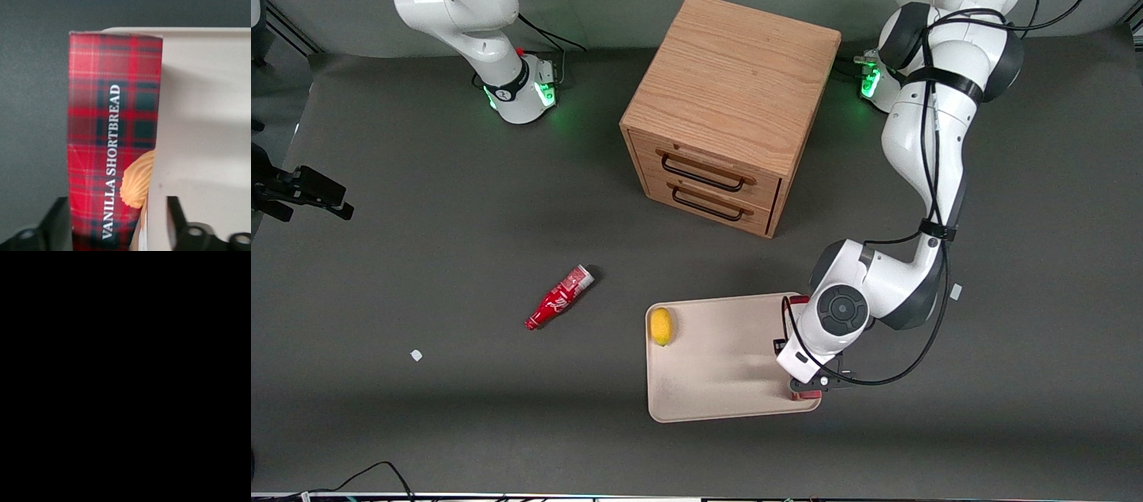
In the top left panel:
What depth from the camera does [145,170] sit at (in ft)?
0.39

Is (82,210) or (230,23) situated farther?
(230,23)

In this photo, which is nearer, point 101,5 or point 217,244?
point 217,244

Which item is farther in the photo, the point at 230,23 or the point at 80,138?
the point at 230,23

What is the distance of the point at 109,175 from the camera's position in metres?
0.12

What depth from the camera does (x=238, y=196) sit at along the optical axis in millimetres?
220

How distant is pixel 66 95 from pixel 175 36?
0.335 ft

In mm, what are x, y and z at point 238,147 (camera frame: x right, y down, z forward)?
(96, 19, 215)

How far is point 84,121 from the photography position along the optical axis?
4.56 inches

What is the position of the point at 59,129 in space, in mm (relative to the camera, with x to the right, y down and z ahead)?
(-56, 3, 222)

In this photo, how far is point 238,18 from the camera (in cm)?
20.5

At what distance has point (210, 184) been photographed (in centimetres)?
22.0

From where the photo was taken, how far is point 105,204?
12.0 cm

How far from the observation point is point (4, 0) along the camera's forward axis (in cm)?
21.1

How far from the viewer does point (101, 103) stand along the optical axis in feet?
0.38

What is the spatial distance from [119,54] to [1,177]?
0.574 feet

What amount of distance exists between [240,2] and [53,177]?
8.44 inches

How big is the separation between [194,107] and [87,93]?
124 millimetres

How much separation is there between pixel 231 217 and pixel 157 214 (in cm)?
6.5

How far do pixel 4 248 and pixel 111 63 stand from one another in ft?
0.30

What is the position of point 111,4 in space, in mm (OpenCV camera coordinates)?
(-11, -99, 208)
